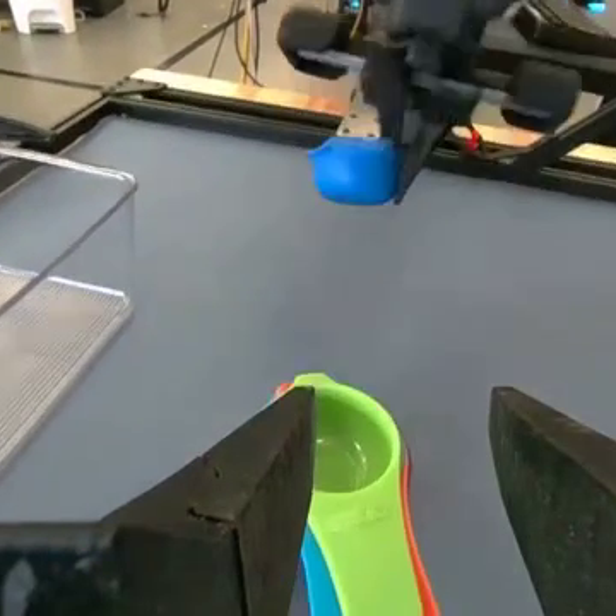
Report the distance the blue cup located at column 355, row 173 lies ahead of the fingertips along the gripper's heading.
10.3 inches

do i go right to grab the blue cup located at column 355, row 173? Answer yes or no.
no

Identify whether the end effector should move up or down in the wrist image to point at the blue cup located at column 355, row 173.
up

